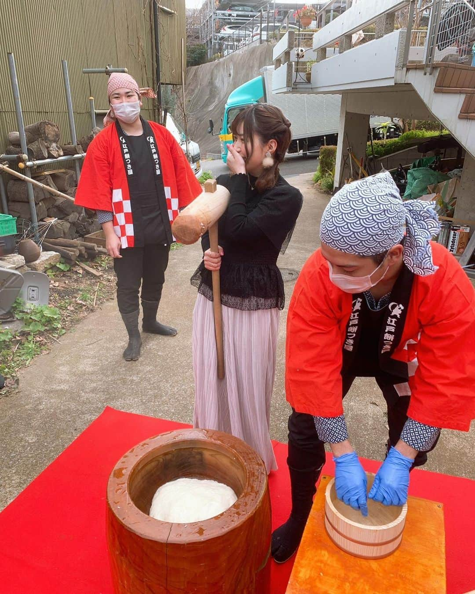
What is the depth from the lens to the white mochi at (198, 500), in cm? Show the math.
Edges: (151, 501), (236, 500)
Physical size across the line of sight ≈ 26.0 cm
Apparent size = √((236 − 151)² + (501 − 500)²) = 85 px
Focal length ≈ 430 px
Depth = focal length × physical size ÷ apparent size = 430 × 26.0 ÷ 85 = 131.5 cm
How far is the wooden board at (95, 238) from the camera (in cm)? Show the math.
Edges: (83, 238), (105, 238)
Physical size across the line of sight ≈ 29.2 cm
Apparent size = 105 − 83 = 22 px
Depth = focal length × physical size ÷ apparent size = 430 × 29.2 ÷ 22 = 570.7 cm
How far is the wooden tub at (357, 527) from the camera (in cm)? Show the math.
Edges: (324, 510), (402, 537)
Physical size across the line of sight ≈ 23.1 cm
Apparent size = √((402 − 324)² + (537 − 510)²) = 83 px
Depth = focal length × physical size ÷ apparent size = 430 × 23.1 ÷ 83 = 119.7 cm
